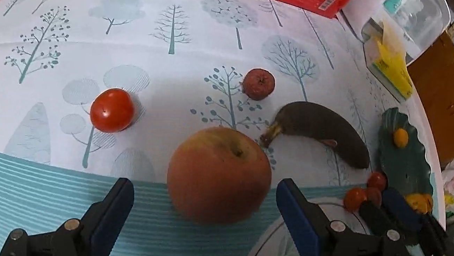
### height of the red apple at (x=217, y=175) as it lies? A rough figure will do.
6 cm.

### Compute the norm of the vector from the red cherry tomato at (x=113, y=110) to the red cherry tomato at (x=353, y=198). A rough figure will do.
24 cm.

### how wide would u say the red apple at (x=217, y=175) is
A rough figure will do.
7 cm.

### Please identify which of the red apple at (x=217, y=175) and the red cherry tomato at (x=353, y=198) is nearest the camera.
The red apple.

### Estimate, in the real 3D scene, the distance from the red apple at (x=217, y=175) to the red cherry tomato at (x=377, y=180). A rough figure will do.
23 cm.

